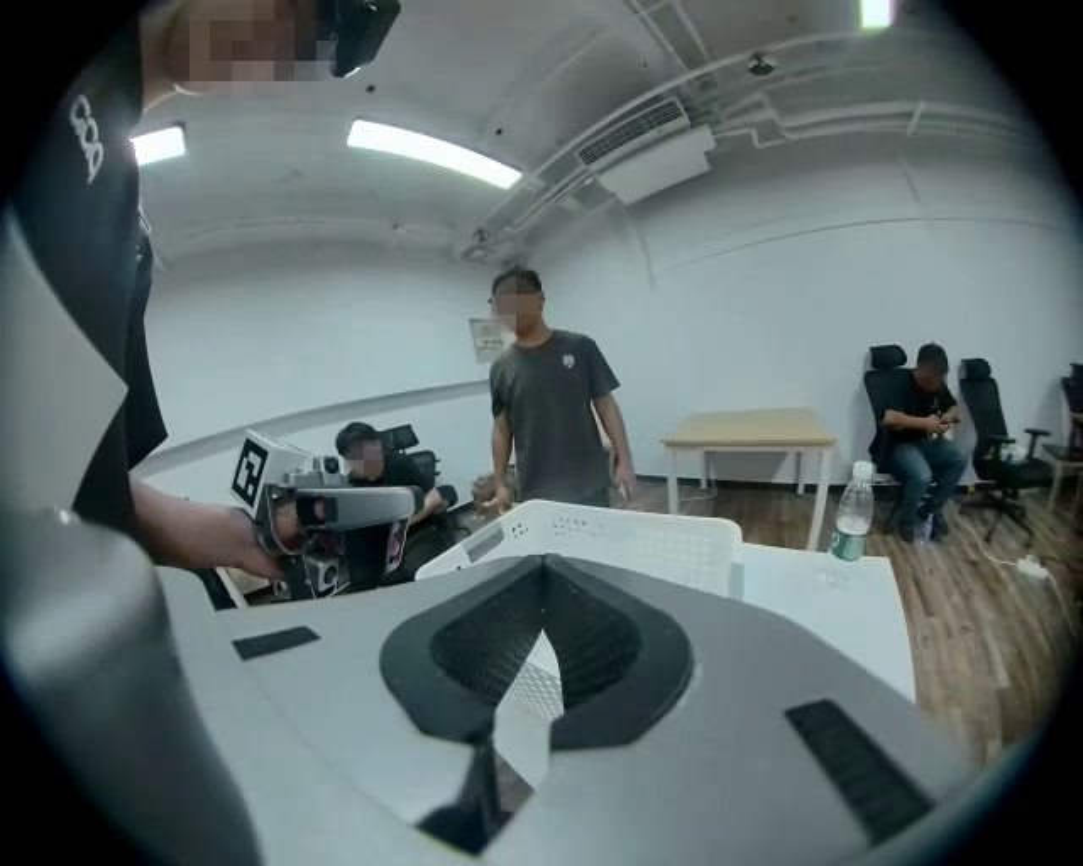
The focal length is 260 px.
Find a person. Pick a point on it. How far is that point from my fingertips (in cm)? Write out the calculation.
Where the fingertips would meet: at (527, 551), depth ≈ 10.7 cm
Person: at (552, 413), depth ≈ 95.9 cm
Forward = object depth - fingertip depth = 95.9 - 10.7 = 85.2 cm
Right of the fingertips ≈ 4.2 cm
Down from the fingertips ≈ -12.1 cm
Straight-line distance = sqrt(forward^2 + right^2 + down^2) = sqrt(85.2^2 + 4.2^2 + (-12.1)^2) = 86.2 cm
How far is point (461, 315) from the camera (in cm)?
285.8
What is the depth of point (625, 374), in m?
2.658
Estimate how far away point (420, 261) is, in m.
2.479
